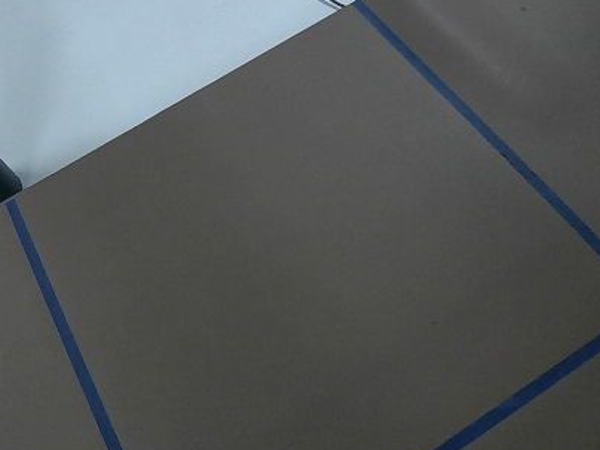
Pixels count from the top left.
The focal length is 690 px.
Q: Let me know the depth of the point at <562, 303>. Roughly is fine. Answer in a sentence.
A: The distance from the camera to the point at <562, 303> is 0.54 m.
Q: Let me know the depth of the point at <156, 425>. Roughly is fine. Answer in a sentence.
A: The distance from the camera to the point at <156, 425> is 0.54 m.
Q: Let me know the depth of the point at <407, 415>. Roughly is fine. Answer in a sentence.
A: The distance from the camera to the point at <407, 415> is 0.52 m.
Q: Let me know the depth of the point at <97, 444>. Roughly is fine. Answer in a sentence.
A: The distance from the camera to the point at <97, 444> is 0.54 m.
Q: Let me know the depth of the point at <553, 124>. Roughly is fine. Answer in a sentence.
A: The distance from the camera to the point at <553, 124> is 0.61 m.
